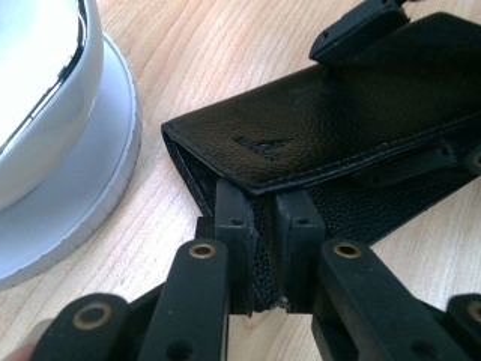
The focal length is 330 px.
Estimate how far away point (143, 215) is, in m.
0.157
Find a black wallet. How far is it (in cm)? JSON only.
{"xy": [358, 131], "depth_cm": 10.6}
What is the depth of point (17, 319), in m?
0.138
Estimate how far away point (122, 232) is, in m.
0.154
